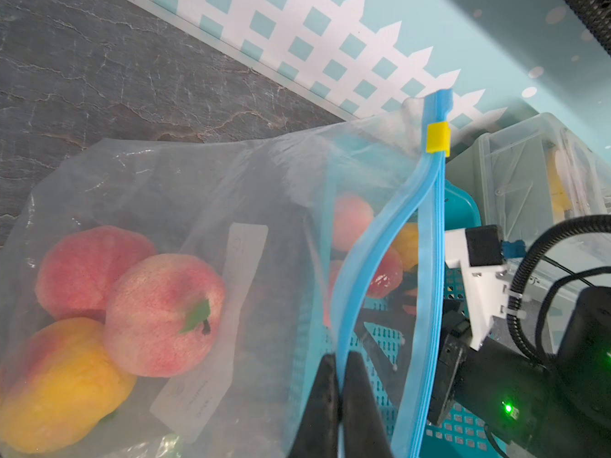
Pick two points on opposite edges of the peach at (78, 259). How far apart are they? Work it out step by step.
Physical size ~ 5.5 cm
Opposite edges: (57, 243), (111, 286)
Size in the image = sqrt((111 - 57)**2 + (286 - 243)**2) = 69 px
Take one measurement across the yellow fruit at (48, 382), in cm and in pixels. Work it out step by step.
Physical size ~ 7.3 cm
Opposite edges: (20, 349), (90, 430)
Size in the image = sqrt((90 - 20)**2 + (430 - 349)**2) = 107 px
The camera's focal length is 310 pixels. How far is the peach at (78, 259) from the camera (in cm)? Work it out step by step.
Depth = focal length * physical size / size in the image = 310 * 5.5 / 69 = 24.7 cm
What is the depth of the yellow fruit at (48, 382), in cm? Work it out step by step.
Depth = focal length * physical size / size in the image = 310 * 7.3 / 107 = 21.1 cm
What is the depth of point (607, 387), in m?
0.163
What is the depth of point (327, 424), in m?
0.068
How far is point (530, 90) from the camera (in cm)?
49.4
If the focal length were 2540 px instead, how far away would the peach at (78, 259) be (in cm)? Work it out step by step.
Depth = focal length * physical size / size in the image = 2540 * 5.5 / 69 = 202.5 cm
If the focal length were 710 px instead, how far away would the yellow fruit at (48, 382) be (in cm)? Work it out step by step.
Depth = focal length * physical size / size in the image = 710 * 7.3 / 107 = 48.4 cm
